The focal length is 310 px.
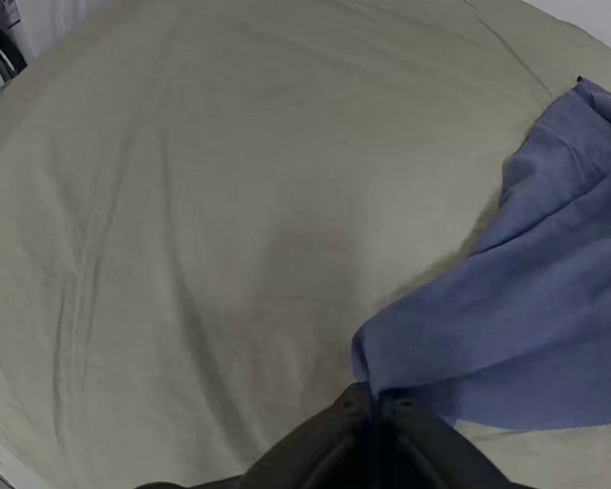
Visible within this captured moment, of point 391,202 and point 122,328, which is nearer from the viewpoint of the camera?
point 122,328

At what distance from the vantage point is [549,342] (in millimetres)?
122

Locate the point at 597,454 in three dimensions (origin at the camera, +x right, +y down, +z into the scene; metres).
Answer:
(0.150, 0.118, 0.086)

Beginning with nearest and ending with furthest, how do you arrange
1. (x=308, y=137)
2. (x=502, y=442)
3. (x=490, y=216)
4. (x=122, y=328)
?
(x=502, y=442)
(x=122, y=328)
(x=490, y=216)
(x=308, y=137)

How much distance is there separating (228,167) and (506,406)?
0.201 m

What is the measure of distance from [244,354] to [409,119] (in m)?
0.189

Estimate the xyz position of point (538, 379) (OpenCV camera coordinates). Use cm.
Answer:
(11.1, 6.8, 11.1)

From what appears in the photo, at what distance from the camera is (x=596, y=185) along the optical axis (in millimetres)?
165

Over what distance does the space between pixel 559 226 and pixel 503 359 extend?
101 mm

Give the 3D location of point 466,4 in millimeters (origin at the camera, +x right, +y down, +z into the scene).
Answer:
(264, -457, 402)

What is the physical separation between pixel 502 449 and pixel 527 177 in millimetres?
172

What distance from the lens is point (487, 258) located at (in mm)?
142

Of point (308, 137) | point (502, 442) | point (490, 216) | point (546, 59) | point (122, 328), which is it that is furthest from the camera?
point (546, 59)

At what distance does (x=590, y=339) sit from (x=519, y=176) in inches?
4.71

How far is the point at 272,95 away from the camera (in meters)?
0.222

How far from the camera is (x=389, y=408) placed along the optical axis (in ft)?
0.282

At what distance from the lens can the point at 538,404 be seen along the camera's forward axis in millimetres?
104

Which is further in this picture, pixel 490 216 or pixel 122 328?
pixel 490 216

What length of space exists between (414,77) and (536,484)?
0.308 metres

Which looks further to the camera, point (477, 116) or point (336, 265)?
point (477, 116)

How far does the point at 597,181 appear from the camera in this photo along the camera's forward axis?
16.9 centimetres

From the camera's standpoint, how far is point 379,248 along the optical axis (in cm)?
15.5

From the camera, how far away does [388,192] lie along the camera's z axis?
17.2 cm
